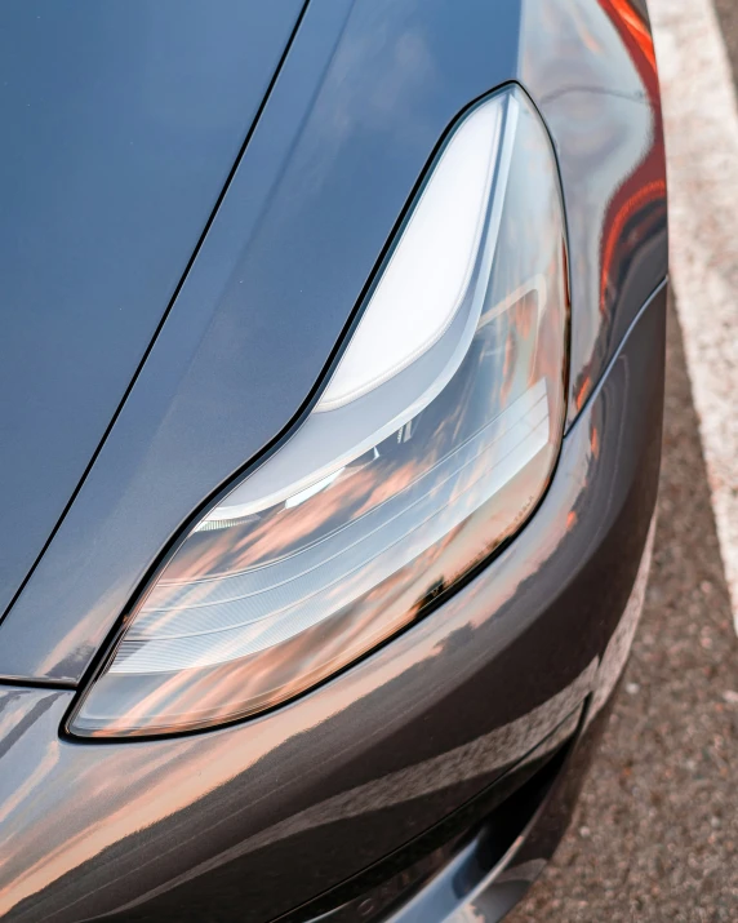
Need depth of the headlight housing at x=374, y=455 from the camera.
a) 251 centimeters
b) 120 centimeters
b
